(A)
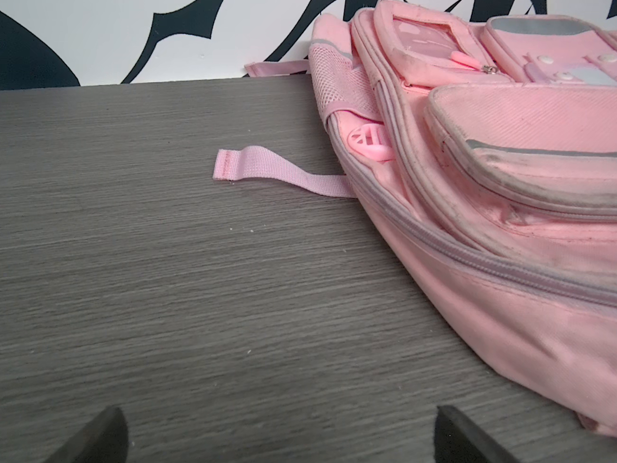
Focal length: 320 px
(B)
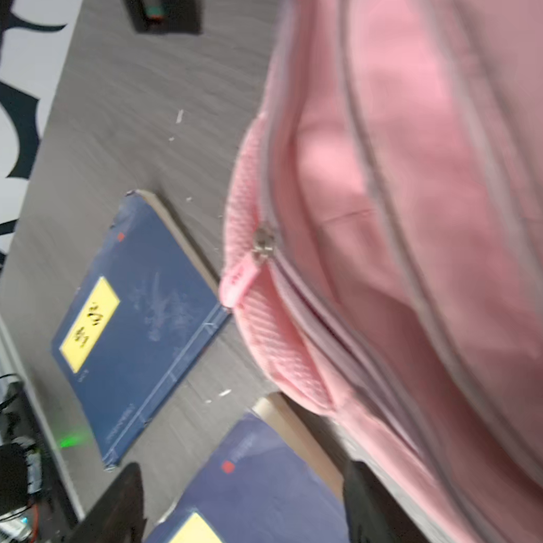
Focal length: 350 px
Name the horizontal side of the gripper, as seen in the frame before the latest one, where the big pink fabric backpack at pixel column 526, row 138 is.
Right
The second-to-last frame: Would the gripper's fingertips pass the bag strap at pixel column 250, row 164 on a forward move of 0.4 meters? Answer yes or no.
Yes
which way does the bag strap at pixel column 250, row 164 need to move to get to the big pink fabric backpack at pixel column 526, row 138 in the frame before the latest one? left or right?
Right
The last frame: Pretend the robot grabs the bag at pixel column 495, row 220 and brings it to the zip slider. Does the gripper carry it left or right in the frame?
Left
